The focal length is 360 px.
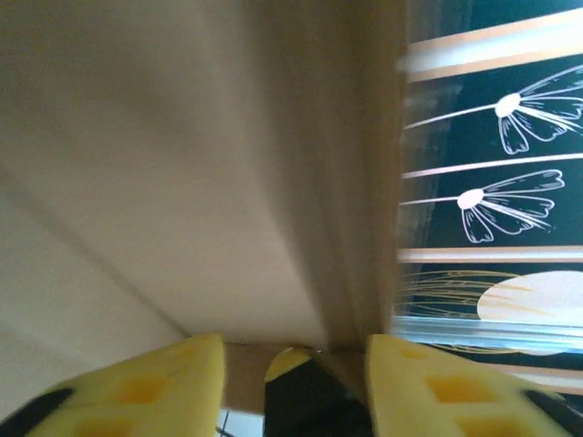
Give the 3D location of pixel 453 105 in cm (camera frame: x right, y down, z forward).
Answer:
(18.4, -13.0, 40.3)

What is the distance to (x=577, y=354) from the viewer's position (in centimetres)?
68.1

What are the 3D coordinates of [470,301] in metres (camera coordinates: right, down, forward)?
(0.355, 0.160, 0.704)

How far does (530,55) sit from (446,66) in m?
0.076

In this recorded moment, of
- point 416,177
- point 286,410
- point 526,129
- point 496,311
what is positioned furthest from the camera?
point 496,311

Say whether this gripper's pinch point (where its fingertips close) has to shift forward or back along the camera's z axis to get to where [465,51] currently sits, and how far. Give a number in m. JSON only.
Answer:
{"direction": "forward", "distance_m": 0.264}

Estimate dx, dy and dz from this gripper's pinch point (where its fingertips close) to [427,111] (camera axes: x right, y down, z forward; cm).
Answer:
(15.8, -16.1, 32.2)

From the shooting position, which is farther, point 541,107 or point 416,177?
point 416,177

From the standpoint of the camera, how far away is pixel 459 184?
48.8cm

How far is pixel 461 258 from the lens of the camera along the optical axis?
1.991 ft

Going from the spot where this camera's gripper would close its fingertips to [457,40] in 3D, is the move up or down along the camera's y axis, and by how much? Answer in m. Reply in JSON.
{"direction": "up", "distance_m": 0.211}

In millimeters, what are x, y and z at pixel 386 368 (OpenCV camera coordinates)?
(21, 31, 76)

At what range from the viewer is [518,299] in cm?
66.6

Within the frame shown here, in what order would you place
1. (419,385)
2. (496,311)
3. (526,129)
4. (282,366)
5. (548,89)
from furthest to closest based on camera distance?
(496,311) > (526,129) > (548,89) > (282,366) > (419,385)

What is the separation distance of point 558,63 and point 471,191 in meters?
0.185

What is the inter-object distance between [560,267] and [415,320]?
30.6 centimetres

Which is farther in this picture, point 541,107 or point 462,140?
point 462,140

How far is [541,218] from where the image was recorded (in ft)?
1.659

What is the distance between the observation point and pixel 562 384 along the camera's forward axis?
668 mm

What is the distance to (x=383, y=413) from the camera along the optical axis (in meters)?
0.079

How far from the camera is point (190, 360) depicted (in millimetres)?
76

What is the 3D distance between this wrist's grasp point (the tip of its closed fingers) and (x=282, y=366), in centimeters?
16.8

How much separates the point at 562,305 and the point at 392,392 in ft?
2.502

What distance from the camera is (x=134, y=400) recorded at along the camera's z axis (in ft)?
0.220

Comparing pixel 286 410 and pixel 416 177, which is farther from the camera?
pixel 416 177

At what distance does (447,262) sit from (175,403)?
0.638 metres

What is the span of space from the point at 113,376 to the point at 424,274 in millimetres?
663
